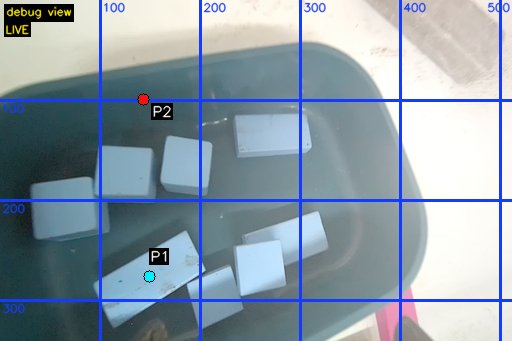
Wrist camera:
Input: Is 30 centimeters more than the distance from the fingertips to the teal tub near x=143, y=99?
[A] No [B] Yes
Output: [B]
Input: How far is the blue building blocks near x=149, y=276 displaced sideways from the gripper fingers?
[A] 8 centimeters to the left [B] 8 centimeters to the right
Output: [A]
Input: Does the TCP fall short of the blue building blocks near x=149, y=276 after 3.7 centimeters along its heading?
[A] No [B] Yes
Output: [B]
